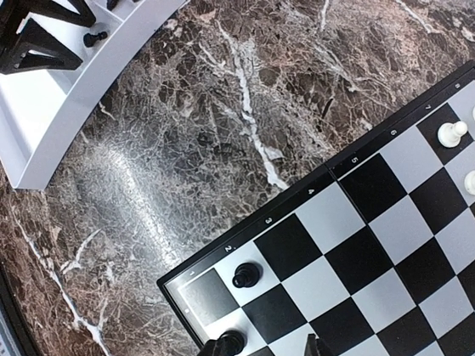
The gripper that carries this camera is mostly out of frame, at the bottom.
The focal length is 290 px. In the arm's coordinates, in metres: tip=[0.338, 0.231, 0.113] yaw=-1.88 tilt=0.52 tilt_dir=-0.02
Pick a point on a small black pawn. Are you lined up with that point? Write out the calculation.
Small black pawn: pixel (246, 275)
Spot straight below the gripper: (286, 294)
Gap right in the image ≈ -0.023 m
Gap up in the image ≈ 0.014 m
Image right, in the arm's axes = (cos(yaw), sin(yaw)) = (cos(-1.88), sin(-1.88)) = (-0.304, -0.953)
Image up, in the arm's axes = (-sin(yaw), cos(yaw)) = (0.953, -0.304)
Move = gap right × image right + gap up × image up = -0.023 × (-0.304, -0.953) + 0.014 × (0.953, -0.304) = (0.020, 0.018) m
New position = tip + move = (0.338, 0.231) + (0.020, 0.018) = (0.358, 0.249) m
Distance to move = √(0.020² + 0.018²) = 0.027 m
Lined up (within 0.02 m)? 0.027 ≥ 0.02, so no
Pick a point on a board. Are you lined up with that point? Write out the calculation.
Board: pixel (384, 261)
Spot straight below the gripper: (286, 294)
Gap right in the image ≈ 0.060 m
Gap up in the image ≈ 0.021 m
Image right, in the arm's axes = (cos(yaw), sin(yaw)) = (cos(-1.88), sin(-1.88)) = (-0.304, -0.953)
Image up, in the arm's axes = (-sin(yaw), cos(yaw)) = (0.953, -0.304)
Move = gap right × image right + gap up × image up = 0.060 × (-0.304, -0.953) + 0.021 × (0.953, -0.304) = (0.002, -0.064) m
New position = tip + move = (0.338, 0.231) + (0.002, -0.064) = (0.340, 0.167) m
Distance to move = √(0.002² + (-0.064)²) = 0.064 m
Lined up (within 0.02 m)? 0.064 ≥ 0.02, so no
